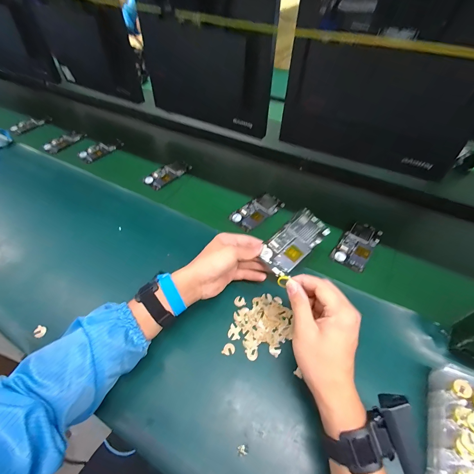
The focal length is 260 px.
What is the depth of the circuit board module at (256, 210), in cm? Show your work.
Endpoints: (236, 224), (275, 197)
True size ≈ 10.9 cm
Size in the image = √((275 − 236)² + (224 − 197)²) = 47 px
Depth = focal length × true size / size in the image = 260 × 10.9 / 47 = 60.3 cm
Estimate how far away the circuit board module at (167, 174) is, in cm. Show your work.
Endpoints: (149, 185), (185, 163)
True size ≈ 11.2 cm
Size in the image = √((185 − 149)² + (185 − 163)²) = 42 px
Depth = focal length × true size / size in the image = 260 × 11.2 / 42 = 69.3 cm
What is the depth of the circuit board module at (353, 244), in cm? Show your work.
Endpoints: (368, 224), (344, 265)
True size ≈ 9.6 cm
Size in the image = √((368 − 344)² + (265 − 224)²) = 48 px
Depth = focal length × true size / size in the image = 260 × 9.6 / 48 = 52.0 cm
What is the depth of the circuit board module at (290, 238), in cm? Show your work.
Endpoints: (268, 269), (319, 218)
True size ≈ 12.3 cm
Size in the image = √((319 − 268)² + (269 − 218)²) = 72 px
Depth = focal length × true size / size in the image = 260 × 12.3 / 72 = 44.4 cm
